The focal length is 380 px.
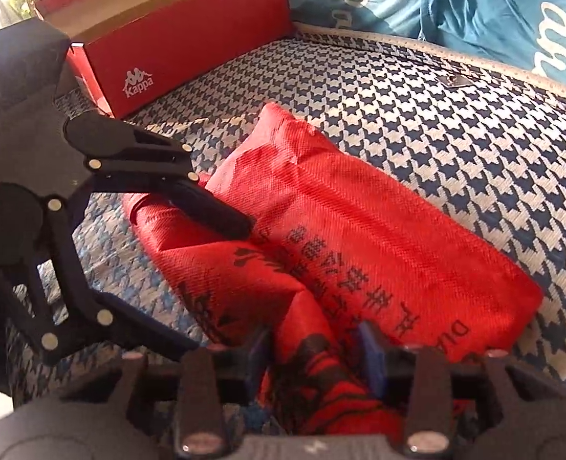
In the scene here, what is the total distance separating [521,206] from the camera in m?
0.20

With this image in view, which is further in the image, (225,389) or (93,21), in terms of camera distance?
(93,21)

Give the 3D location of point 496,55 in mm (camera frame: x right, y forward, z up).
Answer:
(215, 318, 184)

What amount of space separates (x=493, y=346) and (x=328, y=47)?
44.5 centimetres

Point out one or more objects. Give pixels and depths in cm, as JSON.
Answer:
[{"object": "open red shoebox", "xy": [183, 41], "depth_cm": 45.5}, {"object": "red bag", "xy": [383, 236], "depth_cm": 17.1}]

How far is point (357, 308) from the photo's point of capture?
158 millimetres

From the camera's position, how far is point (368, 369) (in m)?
0.10

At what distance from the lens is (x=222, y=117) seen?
38.1cm

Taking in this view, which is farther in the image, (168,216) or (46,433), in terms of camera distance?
(168,216)

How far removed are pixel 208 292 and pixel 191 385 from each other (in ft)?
0.30

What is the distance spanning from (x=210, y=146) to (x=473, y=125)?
22.9 centimetres

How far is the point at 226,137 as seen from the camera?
34.4 centimetres

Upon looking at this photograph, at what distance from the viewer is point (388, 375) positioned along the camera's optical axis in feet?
0.30

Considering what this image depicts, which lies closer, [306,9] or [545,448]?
[545,448]

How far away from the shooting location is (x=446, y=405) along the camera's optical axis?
62mm

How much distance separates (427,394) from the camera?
2.63 inches

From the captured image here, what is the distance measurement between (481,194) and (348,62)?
262mm

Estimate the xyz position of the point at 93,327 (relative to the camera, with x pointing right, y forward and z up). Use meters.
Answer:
(-0.076, 0.136, -0.038)
